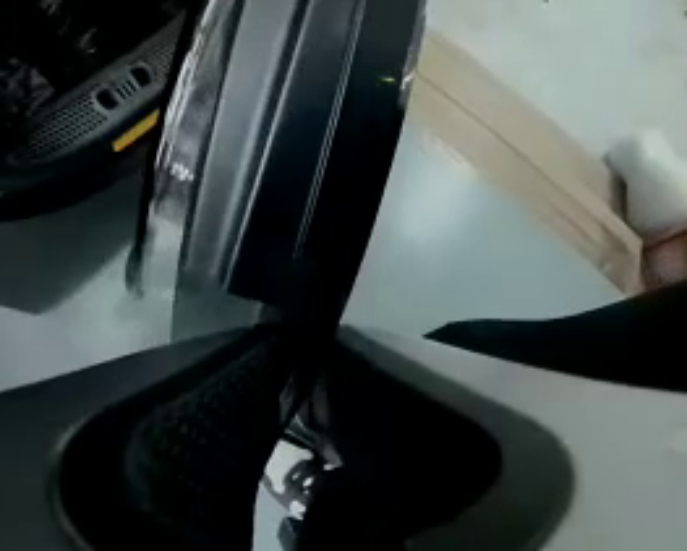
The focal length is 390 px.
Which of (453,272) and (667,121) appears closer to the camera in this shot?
(453,272)

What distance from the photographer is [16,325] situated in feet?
1.778

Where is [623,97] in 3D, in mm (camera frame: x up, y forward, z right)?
(816, 1728, 1501)

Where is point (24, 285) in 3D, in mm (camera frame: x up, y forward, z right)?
(-49, 520, -487)

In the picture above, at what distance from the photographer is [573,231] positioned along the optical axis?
1098 mm

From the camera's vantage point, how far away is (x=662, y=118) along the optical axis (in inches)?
71.95

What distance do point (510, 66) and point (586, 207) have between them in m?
0.728

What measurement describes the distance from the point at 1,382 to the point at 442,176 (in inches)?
36.24

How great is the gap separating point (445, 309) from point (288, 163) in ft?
2.428

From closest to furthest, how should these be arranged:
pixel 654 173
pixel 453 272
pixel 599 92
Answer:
pixel 453 272
pixel 654 173
pixel 599 92

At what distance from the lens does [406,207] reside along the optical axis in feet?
2.654

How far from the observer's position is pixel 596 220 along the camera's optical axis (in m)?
1.149

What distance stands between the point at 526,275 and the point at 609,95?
59.73 inches

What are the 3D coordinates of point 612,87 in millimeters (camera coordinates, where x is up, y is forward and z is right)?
(869, 1716, 1440)

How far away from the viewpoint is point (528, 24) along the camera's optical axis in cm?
158.7

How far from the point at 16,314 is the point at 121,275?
190 millimetres

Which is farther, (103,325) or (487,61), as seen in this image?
(487,61)

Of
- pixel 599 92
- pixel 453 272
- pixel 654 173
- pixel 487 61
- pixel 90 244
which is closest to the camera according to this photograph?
pixel 90 244

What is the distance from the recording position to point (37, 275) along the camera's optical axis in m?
0.526

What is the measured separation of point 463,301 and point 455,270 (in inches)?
2.52

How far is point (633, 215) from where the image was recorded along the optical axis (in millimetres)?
1297

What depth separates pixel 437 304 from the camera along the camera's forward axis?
31.01 inches
